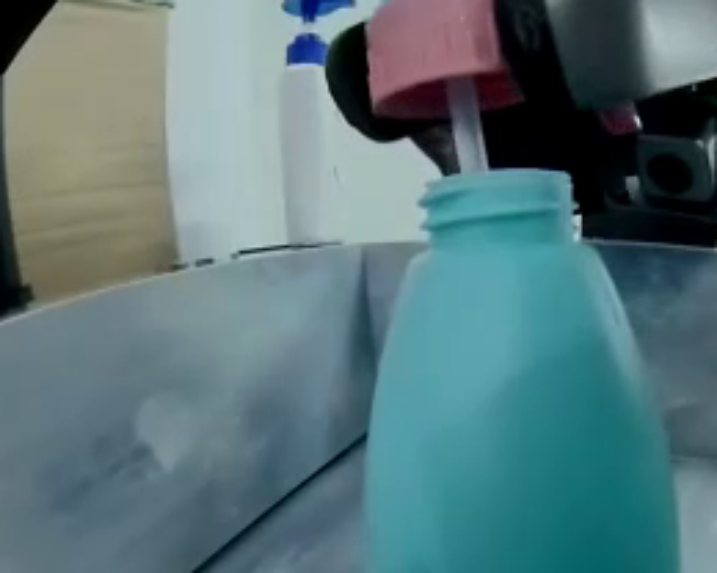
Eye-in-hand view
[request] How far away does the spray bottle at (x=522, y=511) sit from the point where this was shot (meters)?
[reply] 0.046 m
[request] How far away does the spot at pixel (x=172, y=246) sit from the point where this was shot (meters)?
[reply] 0.342 m
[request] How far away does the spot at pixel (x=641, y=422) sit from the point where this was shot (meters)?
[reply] 0.050 m
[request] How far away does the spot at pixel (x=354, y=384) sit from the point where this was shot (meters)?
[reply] 0.286 m
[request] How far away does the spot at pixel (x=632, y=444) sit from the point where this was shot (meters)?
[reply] 0.048 m
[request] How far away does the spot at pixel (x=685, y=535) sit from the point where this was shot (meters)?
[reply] 0.124 m
